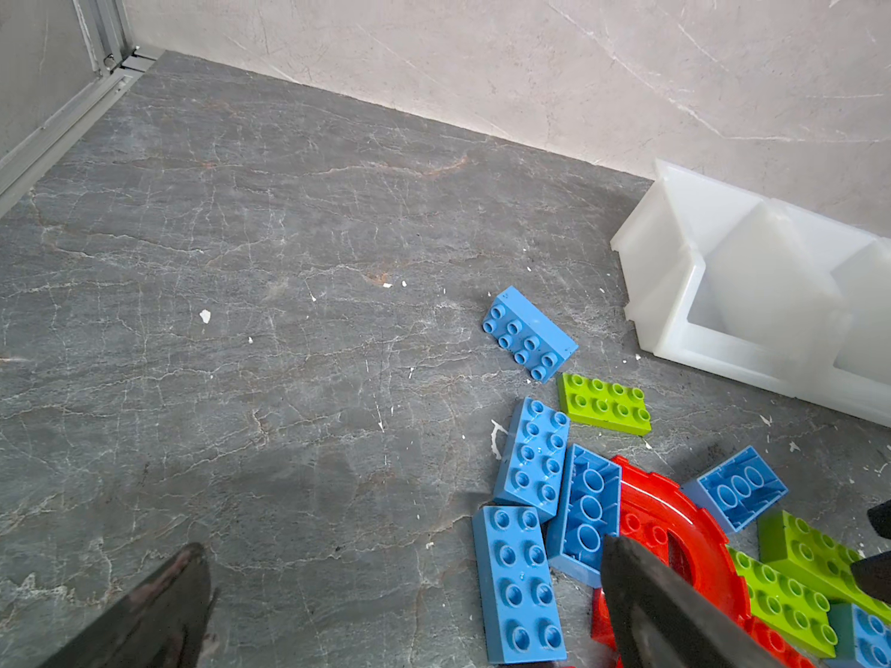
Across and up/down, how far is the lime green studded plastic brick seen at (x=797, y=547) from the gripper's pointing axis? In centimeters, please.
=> It's 24.1 cm to the right and 12.9 cm down.
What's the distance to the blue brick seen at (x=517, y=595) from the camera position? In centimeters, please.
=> I'd estimate 19.4 cm.
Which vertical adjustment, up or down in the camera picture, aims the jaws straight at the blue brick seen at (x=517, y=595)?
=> Direction: down.
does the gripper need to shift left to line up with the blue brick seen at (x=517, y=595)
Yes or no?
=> No.
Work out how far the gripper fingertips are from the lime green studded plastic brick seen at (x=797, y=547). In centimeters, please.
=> roughly 29.2 cm
